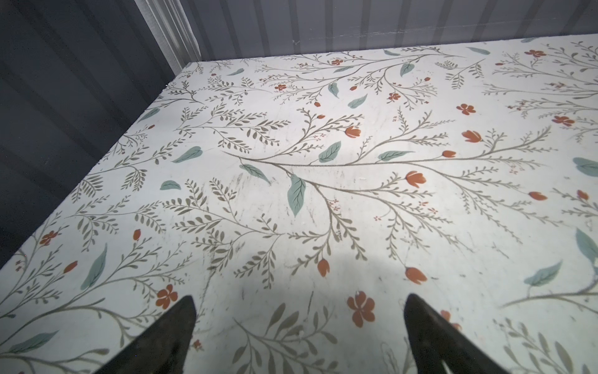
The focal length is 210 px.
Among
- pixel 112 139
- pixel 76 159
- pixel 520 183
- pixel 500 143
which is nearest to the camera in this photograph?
pixel 520 183

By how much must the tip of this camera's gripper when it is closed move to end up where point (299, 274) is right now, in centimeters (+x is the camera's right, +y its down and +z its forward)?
(0.1, 0.4, 4.6)

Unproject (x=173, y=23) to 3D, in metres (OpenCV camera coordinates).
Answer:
(-0.215, -0.259, 0.356)

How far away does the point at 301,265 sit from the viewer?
14.3 cm

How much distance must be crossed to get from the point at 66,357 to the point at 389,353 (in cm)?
19.2

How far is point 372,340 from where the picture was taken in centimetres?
11.5

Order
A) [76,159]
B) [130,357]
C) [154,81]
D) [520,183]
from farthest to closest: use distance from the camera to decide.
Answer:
1. [154,81]
2. [76,159]
3. [520,183]
4. [130,357]

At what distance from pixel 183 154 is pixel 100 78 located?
17.5 cm

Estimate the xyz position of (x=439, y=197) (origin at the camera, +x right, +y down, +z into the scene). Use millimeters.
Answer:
(106, 8, 160)

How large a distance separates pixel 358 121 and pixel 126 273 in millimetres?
237

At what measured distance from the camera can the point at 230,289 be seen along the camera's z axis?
140 mm

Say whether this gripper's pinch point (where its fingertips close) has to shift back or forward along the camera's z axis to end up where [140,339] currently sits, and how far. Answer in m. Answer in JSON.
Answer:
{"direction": "back", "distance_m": 0.026}

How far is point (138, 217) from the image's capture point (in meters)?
0.184

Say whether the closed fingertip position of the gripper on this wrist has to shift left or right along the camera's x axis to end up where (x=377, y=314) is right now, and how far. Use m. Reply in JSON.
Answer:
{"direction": "right", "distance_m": 0.046}

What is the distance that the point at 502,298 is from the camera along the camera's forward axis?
0.389 feet

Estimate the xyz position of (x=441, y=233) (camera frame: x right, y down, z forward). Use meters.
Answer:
(0.097, 0.030, 0.144)

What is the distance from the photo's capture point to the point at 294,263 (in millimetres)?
144

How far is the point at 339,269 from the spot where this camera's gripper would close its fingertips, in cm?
5.2

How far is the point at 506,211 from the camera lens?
5.79 inches

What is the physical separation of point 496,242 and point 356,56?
0.274 meters

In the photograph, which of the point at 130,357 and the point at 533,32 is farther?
the point at 533,32

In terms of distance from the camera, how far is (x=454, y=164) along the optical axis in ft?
0.576

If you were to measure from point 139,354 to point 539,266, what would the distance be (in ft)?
0.665

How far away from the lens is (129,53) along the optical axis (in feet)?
1.015

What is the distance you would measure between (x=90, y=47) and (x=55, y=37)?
3.4cm

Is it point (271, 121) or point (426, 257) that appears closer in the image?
point (426, 257)

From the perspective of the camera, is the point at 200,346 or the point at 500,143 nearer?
the point at 200,346
